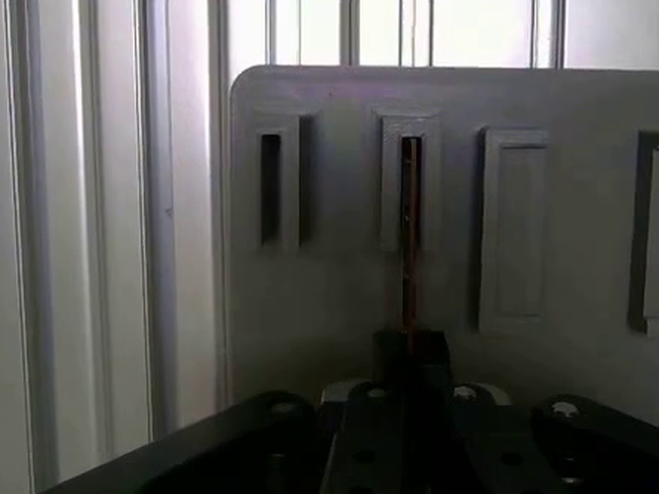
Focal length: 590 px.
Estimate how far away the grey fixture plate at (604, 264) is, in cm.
17.6
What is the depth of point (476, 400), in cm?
11.4
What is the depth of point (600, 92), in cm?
16.6
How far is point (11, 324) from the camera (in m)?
0.185
